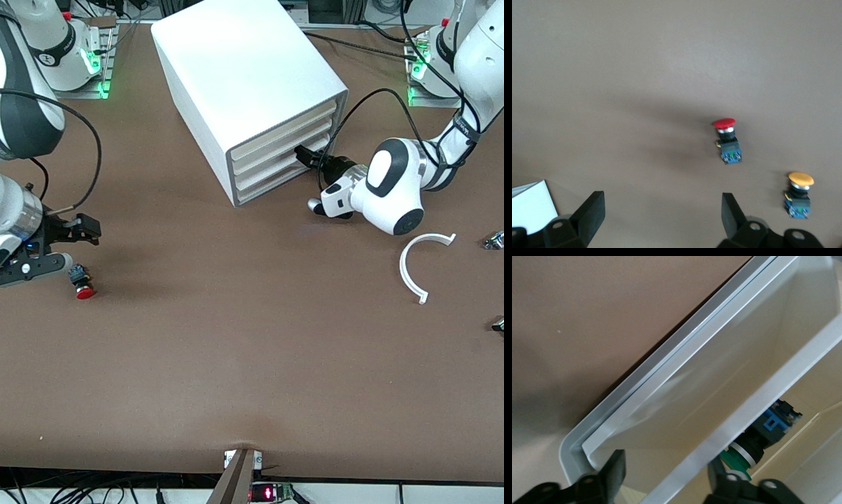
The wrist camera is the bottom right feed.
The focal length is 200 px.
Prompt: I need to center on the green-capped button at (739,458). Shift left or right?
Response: right

